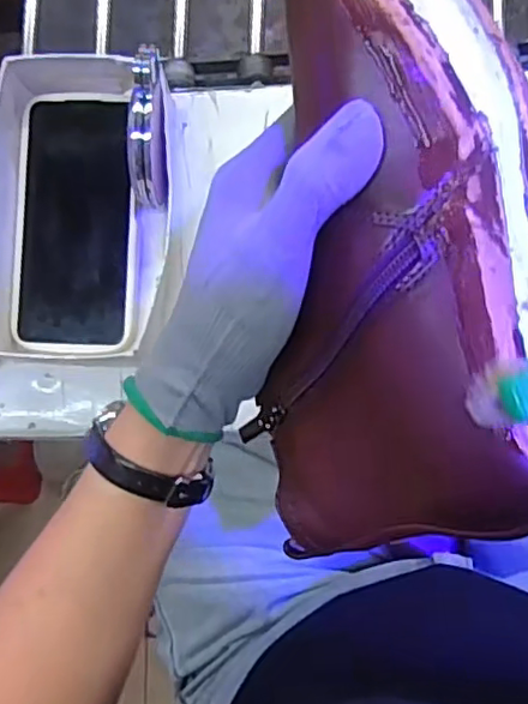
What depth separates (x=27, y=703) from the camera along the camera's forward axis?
0.878ft

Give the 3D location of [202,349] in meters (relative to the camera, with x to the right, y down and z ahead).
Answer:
(-0.022, -0.001, 0.256)

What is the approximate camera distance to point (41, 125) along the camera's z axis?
0.466 metres

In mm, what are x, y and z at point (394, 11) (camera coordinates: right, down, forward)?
(42, -108, 226)

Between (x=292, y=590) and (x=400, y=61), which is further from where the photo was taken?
(x=292, y=590)

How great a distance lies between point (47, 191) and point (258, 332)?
27.8cm

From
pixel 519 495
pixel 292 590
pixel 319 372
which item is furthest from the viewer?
pixel 292 590

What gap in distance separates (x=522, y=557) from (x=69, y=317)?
37.1 centimetres

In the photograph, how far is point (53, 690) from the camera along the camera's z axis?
0.274 meters

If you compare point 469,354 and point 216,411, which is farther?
point 216,411

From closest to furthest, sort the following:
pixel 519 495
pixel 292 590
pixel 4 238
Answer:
pixel 519 495 → pixel 4 238 → pixel 292 590

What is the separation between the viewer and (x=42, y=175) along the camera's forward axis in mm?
470

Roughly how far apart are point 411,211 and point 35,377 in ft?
1.037

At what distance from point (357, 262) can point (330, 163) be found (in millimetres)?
35

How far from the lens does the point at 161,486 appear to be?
0.908ft

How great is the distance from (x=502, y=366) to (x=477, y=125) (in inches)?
3.21

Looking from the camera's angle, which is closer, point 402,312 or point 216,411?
point 402,312

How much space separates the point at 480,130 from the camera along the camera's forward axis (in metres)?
0.233

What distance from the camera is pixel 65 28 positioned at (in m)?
0.776

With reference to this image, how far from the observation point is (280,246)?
237 millimetres

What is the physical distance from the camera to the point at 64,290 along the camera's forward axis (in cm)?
45.7

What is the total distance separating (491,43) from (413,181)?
0.247ft

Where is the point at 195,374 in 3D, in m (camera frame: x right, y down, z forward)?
(-0.025, 0.009, 0.260)
